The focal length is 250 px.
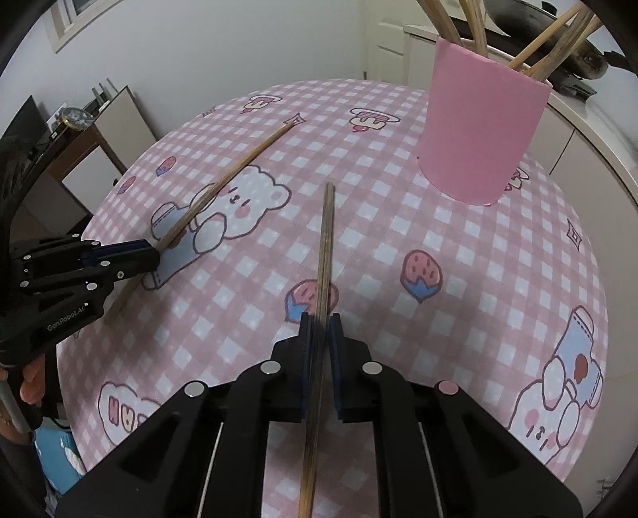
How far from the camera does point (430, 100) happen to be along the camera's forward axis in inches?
5.07

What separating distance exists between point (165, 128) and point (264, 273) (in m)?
1.559

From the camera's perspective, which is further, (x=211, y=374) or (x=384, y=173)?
(x=384, y=173)

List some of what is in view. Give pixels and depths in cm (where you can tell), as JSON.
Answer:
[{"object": "light chopstick", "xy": [239, 167], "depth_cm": 19.9}, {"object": "pink cup", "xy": [478, 131], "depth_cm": 10.7}, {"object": "dark side table", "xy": [79, 151]}, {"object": "darker chopstick", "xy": [326, 247], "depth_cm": 15.1}]

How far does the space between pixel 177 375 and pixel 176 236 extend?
0.348 ft

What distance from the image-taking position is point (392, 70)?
3.324 ft

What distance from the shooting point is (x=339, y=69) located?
125.3cm

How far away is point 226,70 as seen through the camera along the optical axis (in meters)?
1.018

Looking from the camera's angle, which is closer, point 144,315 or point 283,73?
point 144,315

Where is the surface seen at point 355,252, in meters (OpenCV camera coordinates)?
(0.023, -0.005, 0.148)

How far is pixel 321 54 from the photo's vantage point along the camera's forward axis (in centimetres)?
112.7

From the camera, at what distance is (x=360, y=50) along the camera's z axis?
1114 millimetres

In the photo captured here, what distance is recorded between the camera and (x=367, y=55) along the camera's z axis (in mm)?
1106

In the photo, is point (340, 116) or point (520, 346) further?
point (340, 116)

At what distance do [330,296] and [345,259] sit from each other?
2.5 centimetres

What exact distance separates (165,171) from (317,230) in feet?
0.635

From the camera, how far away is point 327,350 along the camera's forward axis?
0.122 meters

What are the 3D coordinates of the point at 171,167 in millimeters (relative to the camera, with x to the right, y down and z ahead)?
(-161, -102, 223)
